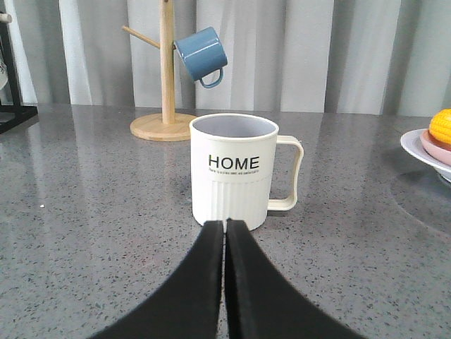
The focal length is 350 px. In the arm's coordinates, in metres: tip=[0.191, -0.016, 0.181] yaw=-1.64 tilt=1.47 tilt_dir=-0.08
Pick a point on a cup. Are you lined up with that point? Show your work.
Cup: pixel (232, 169)
Spot straight below the gripper: below the image
Error right in the image ≈ 0.008 m
Error up in the image ≈ 0.174 m
Image right, in the arm's axes = (cos(yaw), sin(yaw)) = (cos(-1.64), sin(-1.64)) = (-0.069, -0.998)
Image up, in the arm's axes = (-sin(yaw), cos(yaw)) = (0.998, -0.069)
Move = error right × image right + error up × image up = 0.008 × (-0.069, -0.998) + 0.174 × (0.998, -0.069) = (0.173, -0.020) m
Goal = tip + move = (0.191, -0.016) + (0.173, -0.020) = (0.364, -0.036) m
Distance to move = √(0.173² + (-0.020)²) = 0.174 m
Lined up (within 0.02 m)? 0.174 ≥ 0.02, so no
